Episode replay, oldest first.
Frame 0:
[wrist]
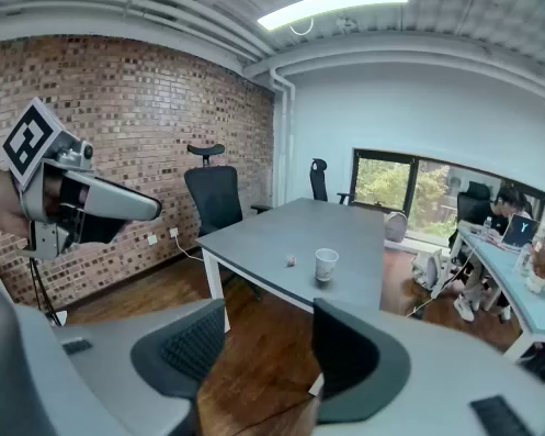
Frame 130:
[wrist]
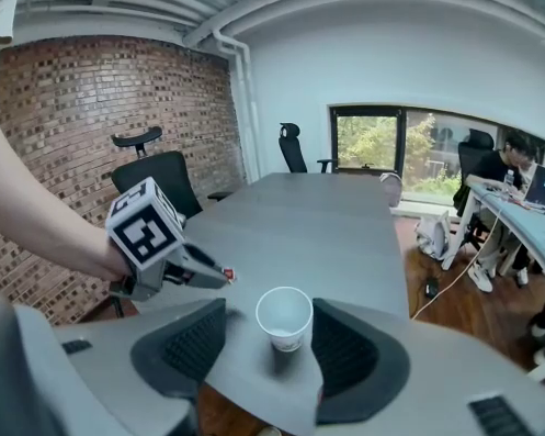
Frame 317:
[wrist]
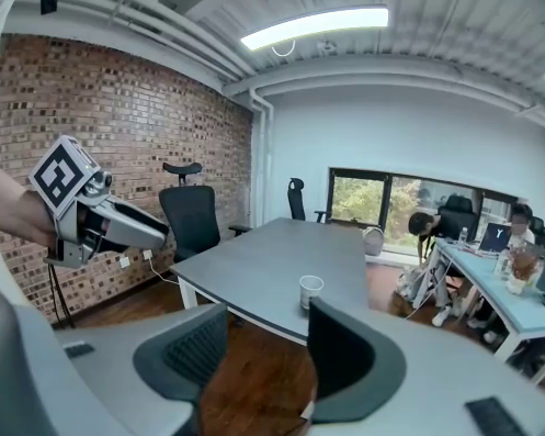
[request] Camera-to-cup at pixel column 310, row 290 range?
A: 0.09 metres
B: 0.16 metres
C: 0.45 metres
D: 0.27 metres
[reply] C
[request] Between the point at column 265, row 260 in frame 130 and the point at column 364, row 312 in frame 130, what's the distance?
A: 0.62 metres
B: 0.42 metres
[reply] B
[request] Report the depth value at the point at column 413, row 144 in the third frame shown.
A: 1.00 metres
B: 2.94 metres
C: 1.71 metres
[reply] C
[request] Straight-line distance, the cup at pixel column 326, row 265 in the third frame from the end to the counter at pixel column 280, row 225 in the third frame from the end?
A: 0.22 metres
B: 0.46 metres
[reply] B
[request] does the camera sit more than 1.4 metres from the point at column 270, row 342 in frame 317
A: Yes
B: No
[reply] B
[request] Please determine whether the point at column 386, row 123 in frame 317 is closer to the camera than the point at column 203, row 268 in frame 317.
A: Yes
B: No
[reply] B
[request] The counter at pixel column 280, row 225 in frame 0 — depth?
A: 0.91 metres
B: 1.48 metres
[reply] A
